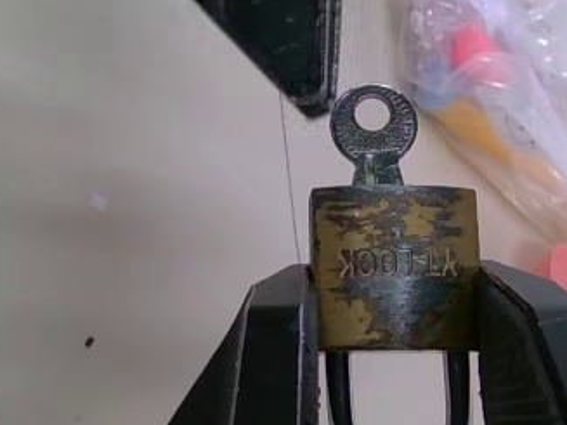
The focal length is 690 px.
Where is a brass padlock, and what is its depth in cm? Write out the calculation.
Position in the image: (396, 247)
Endpoints: (316, 287), (474, 287)
Apparent size = 474 - 316 = 158 px
Actual size ~ 2.2 cm
Distance = focal length * actual size / apparent size = 690 * 2.2 / 158 = 9.6 cm
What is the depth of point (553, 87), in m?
0.480
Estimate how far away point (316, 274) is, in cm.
9.9
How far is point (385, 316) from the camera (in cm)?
9.5
